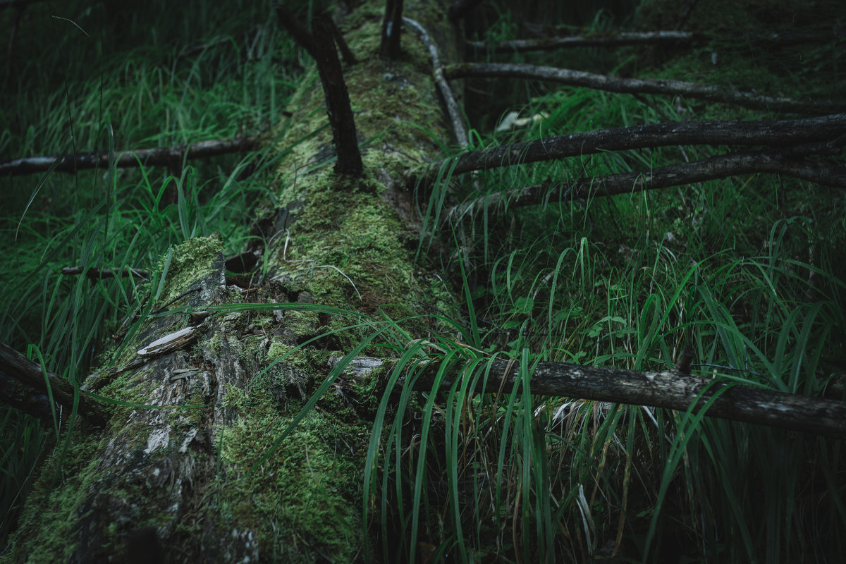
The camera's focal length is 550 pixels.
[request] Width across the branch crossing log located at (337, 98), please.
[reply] approx. 4 centimetres
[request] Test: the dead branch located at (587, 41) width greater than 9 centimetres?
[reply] no
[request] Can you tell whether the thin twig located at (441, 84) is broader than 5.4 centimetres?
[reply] no
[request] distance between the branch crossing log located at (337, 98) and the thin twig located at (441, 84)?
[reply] approx. 61 centimetres
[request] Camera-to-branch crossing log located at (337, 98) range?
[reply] approx. 105 centimetres
